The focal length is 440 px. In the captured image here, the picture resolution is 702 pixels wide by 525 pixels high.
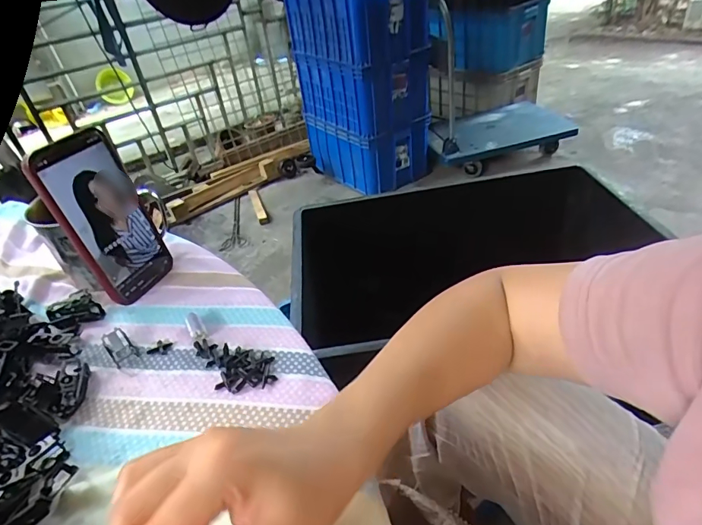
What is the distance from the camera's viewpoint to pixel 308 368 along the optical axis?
1.150 ft

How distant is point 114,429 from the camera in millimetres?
324

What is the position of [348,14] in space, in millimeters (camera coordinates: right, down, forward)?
(-11, -1066, 1873)

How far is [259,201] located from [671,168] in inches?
85.00

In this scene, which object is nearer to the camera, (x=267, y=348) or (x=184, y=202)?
(x=267, y=348)

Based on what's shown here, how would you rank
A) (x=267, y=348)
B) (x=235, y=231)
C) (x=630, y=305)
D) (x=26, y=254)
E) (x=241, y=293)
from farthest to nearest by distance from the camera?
(x=235, y=231) → (x=26, y=254) → (x=241, y=293) → (x=267, y=348) → (x=630, y=305)

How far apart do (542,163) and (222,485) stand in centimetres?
266.0

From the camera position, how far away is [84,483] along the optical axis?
0.952 feet

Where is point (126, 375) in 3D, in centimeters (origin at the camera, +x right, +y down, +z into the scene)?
(-18.8, 9.5, 36.6)

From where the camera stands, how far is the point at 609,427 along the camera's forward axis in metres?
0.386

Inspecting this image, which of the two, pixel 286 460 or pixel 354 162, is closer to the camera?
pixel 286 460

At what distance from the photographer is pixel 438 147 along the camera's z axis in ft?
7.427

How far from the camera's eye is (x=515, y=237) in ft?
3.345

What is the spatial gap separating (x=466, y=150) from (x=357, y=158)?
1.870ft

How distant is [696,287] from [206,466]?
0.249 metres

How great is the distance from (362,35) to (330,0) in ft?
0.928

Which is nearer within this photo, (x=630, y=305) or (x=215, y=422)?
(x=630, y=305)

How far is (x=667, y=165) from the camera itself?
90.43 inches

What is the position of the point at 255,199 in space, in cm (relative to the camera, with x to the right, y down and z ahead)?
(-51.1, -33.6, 234.1)

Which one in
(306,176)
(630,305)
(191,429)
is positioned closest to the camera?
(630,305)

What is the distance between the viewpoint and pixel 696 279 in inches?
8.67

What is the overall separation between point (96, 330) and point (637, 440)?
1.655ft

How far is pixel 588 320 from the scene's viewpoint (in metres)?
0.271
